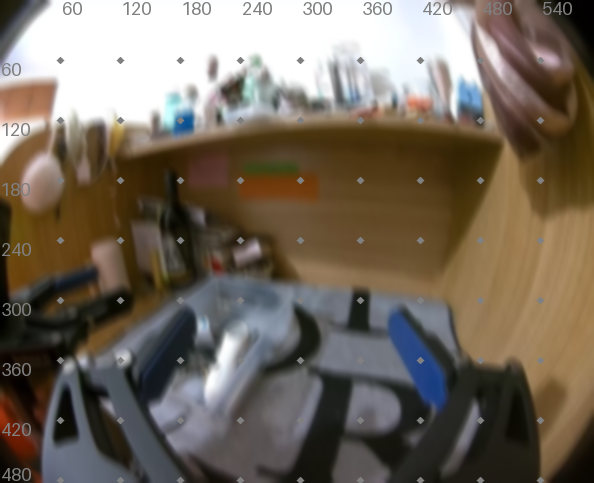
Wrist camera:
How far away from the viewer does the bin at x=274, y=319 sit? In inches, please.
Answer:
~12.7 in
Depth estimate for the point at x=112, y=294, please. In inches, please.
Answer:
~4.5 in
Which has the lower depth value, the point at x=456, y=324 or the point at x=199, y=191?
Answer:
the point at x=456, y=324
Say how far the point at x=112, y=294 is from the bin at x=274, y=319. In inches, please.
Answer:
~9.5 in
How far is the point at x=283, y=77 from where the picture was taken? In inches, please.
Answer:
~18.2 in
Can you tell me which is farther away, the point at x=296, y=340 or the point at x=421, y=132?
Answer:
the point at x=296, y=340
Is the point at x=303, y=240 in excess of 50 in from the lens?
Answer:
no
